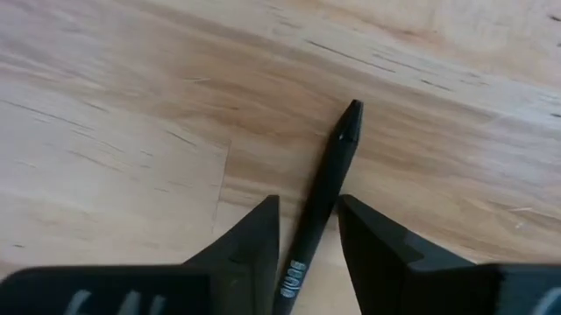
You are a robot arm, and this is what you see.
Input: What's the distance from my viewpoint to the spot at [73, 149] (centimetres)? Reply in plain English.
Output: The depth of the spot at [73, 149] is 10.1 cm.
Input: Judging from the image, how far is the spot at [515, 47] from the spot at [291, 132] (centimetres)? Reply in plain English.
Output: distance from the spot at [515, 47] to the spot at [291, 132] is roughly 8.1 cm
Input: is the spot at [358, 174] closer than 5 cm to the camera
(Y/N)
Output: N.
